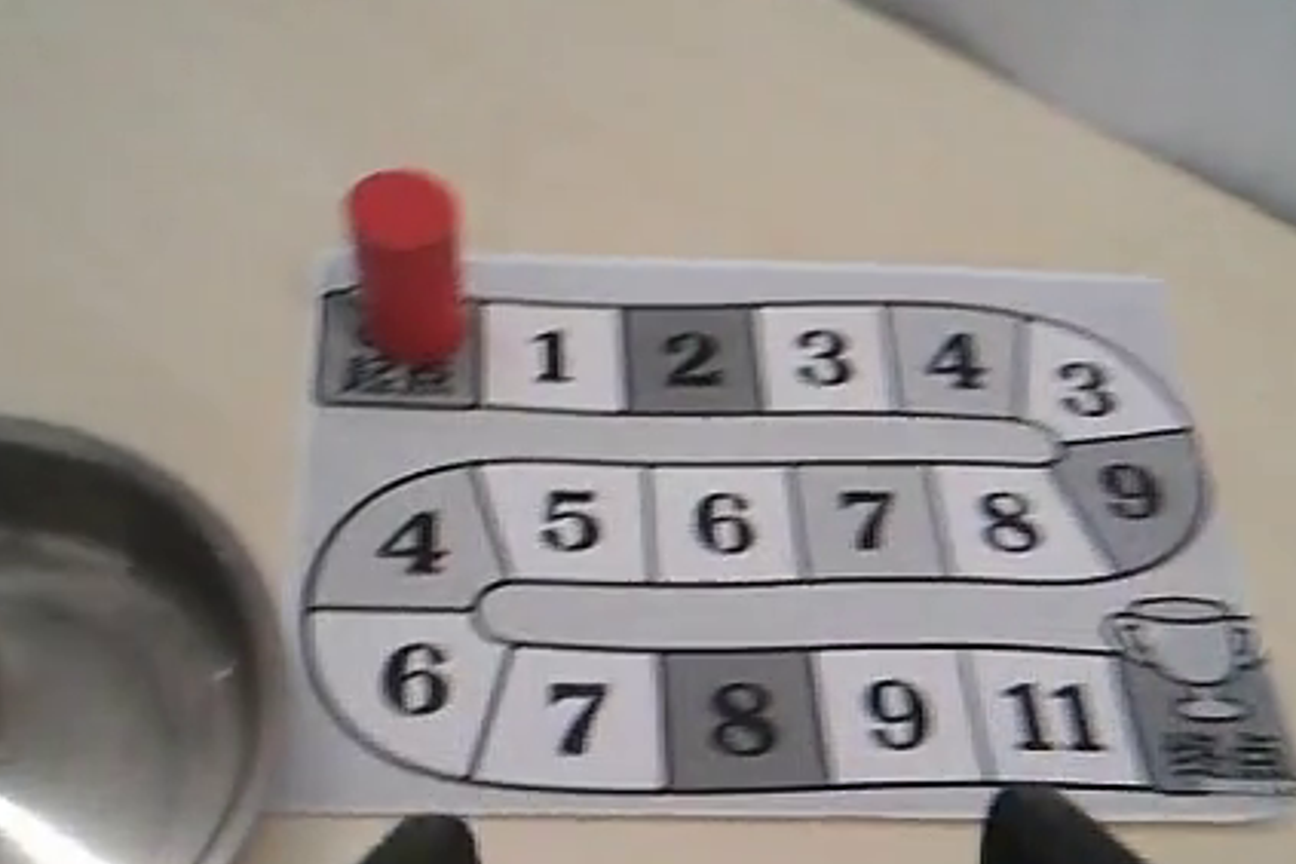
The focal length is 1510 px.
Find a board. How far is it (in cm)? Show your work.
Position in the image: (718, 537)
Edges: (299, 533), (1230, 546)
Size in pixels = √((1230 − 299)² + (546 − 533)²) = 931 px
Real size ≈ 29.5 cm
Distance = focal length × real size / size in pixels = 1510 × 29.5 / 931 = 47.8 cm
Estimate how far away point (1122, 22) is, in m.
0.57
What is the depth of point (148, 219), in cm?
51.7
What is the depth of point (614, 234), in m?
0.54
